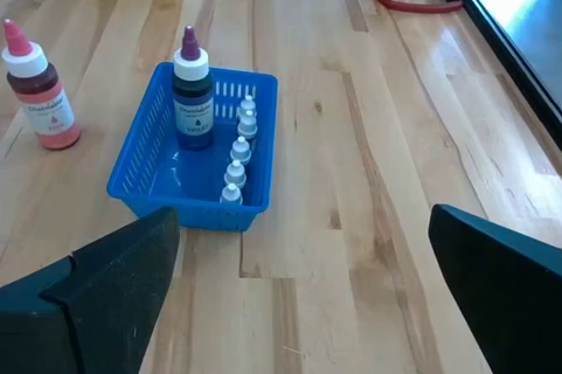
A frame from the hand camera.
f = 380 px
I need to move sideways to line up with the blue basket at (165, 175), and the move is 11 cm left.
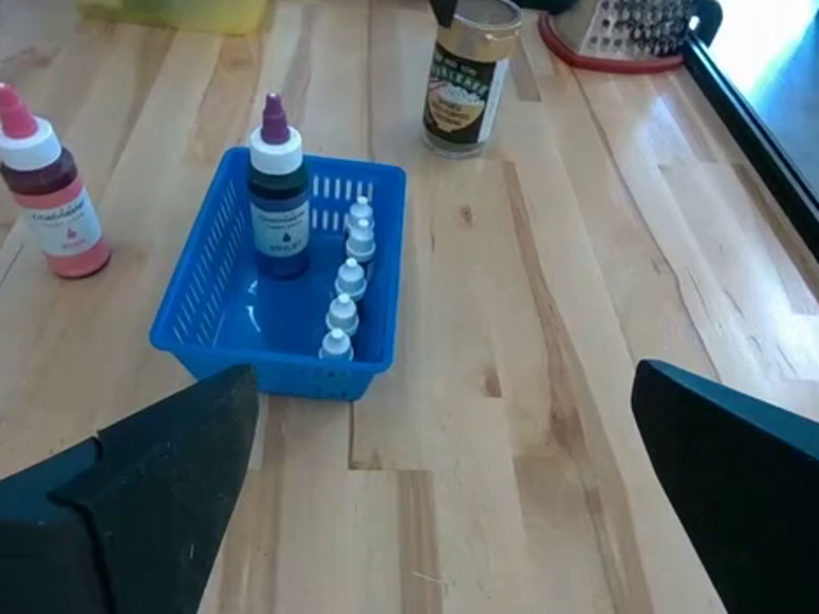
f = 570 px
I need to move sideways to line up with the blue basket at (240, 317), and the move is 11 cm left.
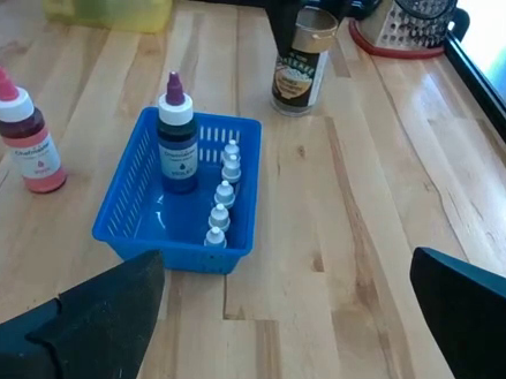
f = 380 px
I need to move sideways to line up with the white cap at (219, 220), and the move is 4 cm left.
